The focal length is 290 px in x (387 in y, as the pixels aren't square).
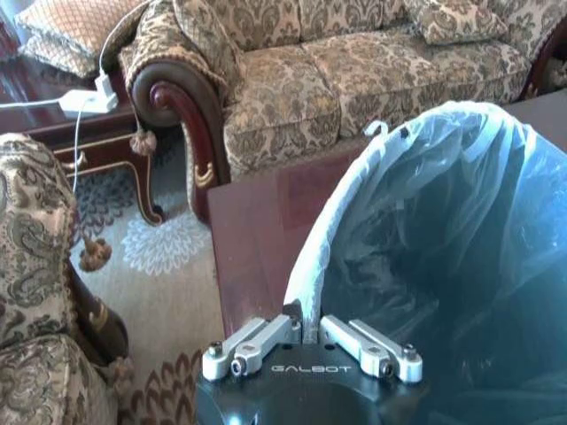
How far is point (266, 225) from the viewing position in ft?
2.522

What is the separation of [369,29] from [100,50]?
1422 mm

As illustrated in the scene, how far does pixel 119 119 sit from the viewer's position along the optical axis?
1.145m

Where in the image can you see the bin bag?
(442,222)

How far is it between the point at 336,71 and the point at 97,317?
48.66 inches

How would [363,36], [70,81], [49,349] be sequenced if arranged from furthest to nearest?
1. [363,36]
2. [70,81]
3. [49,349]

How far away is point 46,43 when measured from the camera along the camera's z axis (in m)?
1.289

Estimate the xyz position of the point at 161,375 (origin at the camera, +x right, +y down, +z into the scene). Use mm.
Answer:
(-470, 446, 1060)

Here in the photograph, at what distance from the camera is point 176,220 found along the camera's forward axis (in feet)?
4.784

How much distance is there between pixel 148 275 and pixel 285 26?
1.215 m

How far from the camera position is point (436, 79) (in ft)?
4.463

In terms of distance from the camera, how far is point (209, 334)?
1.137 meters

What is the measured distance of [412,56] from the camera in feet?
4.771

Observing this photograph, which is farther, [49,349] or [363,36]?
[363,36]

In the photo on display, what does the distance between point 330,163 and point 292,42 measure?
3.215ft

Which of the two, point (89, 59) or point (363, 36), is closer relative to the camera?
point (89, 59)

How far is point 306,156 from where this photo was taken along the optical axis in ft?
4.350

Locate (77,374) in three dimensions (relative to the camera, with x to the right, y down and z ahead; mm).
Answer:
(-492, 279, 663)
